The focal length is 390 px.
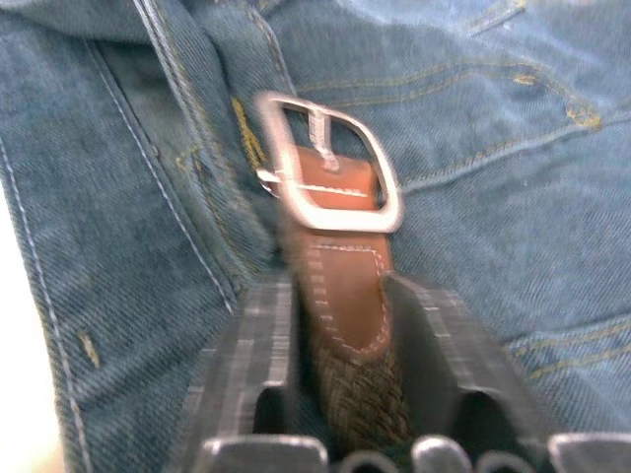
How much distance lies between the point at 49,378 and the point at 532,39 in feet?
0.79

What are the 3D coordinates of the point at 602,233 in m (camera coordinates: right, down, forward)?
(0.096, -0.002, 0.129)

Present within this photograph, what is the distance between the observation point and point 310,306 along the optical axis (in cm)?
8.9

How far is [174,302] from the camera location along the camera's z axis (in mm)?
98

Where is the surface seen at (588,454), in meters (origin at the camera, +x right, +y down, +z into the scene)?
(0.038, 0.030, 0.054)

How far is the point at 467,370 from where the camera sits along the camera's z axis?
0.06 m

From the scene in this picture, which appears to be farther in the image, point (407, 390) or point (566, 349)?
point (566, 349)

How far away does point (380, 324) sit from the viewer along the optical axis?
96 mm

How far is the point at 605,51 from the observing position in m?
0.20

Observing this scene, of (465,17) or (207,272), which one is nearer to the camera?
(207,272)

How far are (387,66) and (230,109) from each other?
2.95 inches

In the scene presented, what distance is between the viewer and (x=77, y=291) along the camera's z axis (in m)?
0.10

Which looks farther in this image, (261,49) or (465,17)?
(465,17)

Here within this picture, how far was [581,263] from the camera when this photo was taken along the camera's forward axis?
12.3 centimetres

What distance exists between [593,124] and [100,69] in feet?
0.64

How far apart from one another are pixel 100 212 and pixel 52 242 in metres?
0.01

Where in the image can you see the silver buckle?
(330,177)

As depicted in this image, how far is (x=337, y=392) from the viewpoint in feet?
0.29
